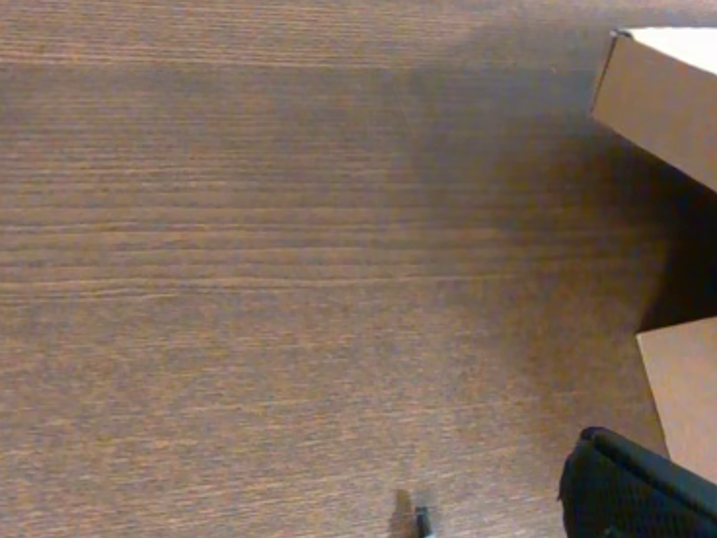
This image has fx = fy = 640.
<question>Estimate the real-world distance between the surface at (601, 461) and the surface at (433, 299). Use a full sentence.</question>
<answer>The estimated distance from the surface at (433, 299) to the surface at (601, 461) is 186 mm.</answer>
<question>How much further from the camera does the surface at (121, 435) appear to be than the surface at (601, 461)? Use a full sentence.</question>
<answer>The surface at (121, 435) sits deeper in the scene than the surface at (601, 461), by 131 mm.</answer>
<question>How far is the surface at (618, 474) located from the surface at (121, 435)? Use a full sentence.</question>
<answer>Measured point to point, the surface at (618, 474) and the surface at (121, 435) are 184 mm apart.</answer>
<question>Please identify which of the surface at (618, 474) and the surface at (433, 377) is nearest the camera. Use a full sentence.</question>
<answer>Out of the surface at (618, 474) and the surface at (433, 377), closest to the camera is the surface at (618, 474).</answer>
